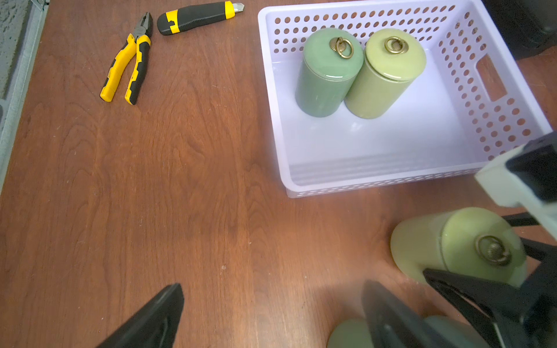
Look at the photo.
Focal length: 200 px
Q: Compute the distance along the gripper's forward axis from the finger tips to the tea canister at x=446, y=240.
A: Approximately 0.075m.
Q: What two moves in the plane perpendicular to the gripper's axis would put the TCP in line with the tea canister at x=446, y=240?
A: You'd move 0.160m to the right and 0.042m down.
